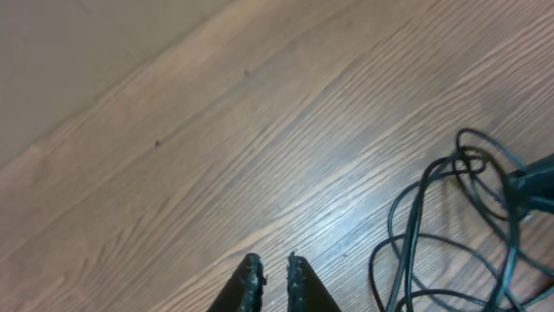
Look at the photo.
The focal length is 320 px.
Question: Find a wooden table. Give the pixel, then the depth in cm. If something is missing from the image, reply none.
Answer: (288,193), 42.3 cm

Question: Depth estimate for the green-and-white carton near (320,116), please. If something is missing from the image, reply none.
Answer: none

